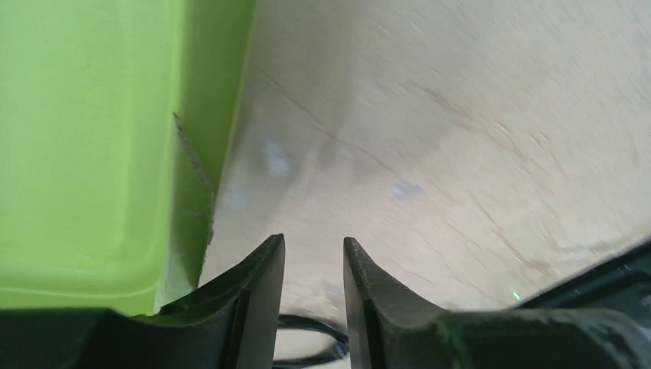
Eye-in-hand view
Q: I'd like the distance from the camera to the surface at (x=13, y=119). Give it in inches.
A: 5.3
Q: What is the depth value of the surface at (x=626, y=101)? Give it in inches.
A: 5.8
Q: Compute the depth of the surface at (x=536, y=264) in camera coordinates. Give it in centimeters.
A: 24.2
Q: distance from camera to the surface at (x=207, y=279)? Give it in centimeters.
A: 23.8
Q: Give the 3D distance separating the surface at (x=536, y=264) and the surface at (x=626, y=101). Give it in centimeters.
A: 13.7
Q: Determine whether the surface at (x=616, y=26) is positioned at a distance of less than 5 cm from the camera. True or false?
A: False
